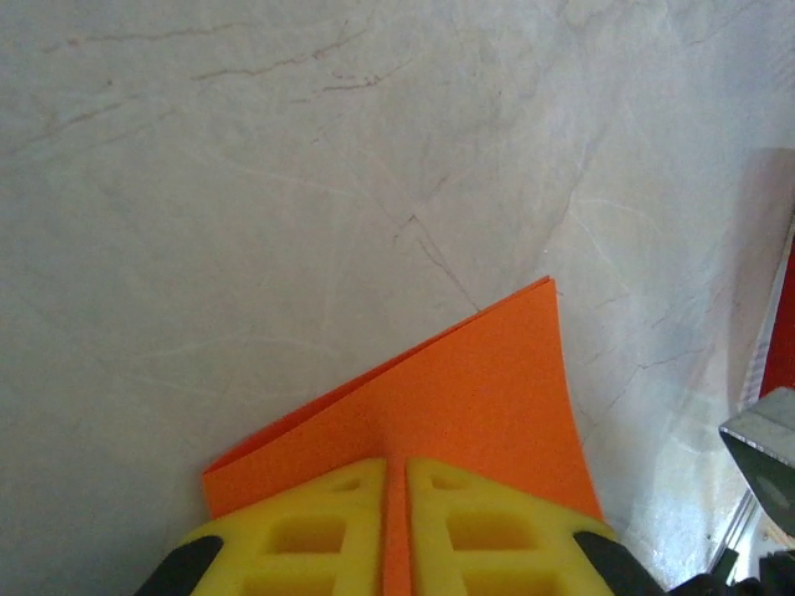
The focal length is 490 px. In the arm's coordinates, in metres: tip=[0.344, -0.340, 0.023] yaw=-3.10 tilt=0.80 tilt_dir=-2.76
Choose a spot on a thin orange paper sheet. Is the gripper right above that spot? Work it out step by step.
Thin orange paper sheet: at (473, 400)
Going straight down, the gripper lands at: (382, 477)
Gap right in the image ≈ 0.027 m
Gap up in the image ≈ 0.008 m
Image right, in the arm's axes = (cos(yaw), sin(yaw)) = (cos(-3.10), sin(-3.10)) = (-0.999, -0.042)
Image up, in the arm's axes = (-sin(yaw), cos(yaw)) = (0.042, -0.999)
Move = gap right × image right + gap up × image up = 0.027 × (-0.999, -0.042) + 0.008 × (0.042, -0.999) = (-0.027, -0.009) m
Target = tip + move = (0.344, -0.340) + (-0.027, -0.009) = (0.317, -0.349) m
Length of the move = √((-0.027)² + (-0.009)²) = 0.028 m
Lined up (within 0.02 m)? 0.028 ≥ 0.02, so no
